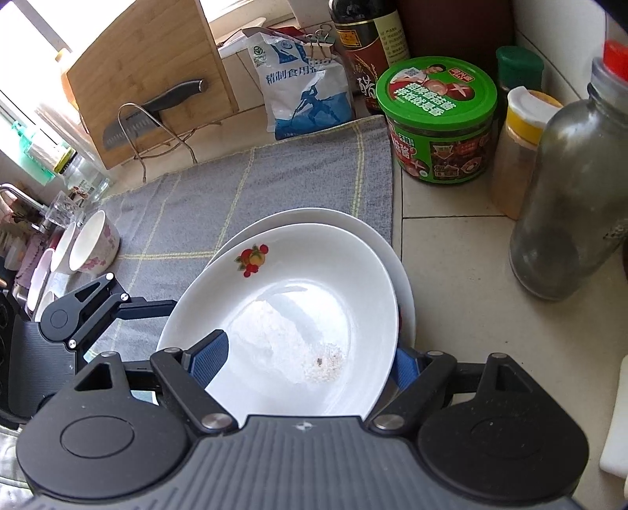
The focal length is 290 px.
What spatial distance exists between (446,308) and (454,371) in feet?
0.40

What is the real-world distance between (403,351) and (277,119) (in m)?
0.32

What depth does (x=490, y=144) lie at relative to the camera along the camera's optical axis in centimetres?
19.2

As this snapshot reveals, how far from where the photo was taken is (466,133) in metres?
0.18

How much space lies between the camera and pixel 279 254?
0.19 m

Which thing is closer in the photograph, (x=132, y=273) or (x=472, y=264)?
(x=472, y=264)

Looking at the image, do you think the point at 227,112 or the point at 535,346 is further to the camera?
the point at 227,112

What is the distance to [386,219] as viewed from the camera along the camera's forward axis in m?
0.24

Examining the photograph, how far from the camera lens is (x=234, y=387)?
0.547 ft

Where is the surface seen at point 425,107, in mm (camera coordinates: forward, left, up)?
(181, -91, 119)

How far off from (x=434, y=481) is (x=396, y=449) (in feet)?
0.04

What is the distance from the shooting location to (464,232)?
0.677 ft

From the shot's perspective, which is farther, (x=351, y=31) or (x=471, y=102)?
(x=351, y=31)

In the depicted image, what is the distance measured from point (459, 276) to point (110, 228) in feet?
1.52

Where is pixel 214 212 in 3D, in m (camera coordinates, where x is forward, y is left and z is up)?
(0.338, 0.106, 0.067)

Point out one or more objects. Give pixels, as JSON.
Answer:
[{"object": "plain white plate", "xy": [314, 218]}]

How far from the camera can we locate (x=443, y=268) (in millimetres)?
202

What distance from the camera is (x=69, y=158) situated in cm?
50.1
